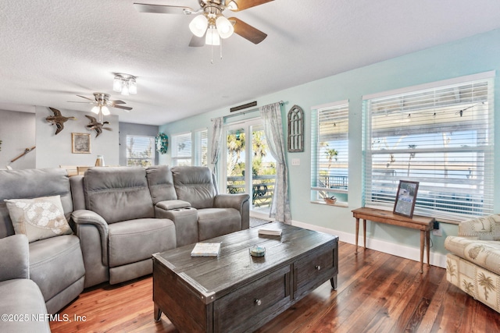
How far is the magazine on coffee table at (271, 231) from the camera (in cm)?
212.9
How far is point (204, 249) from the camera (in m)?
1.700
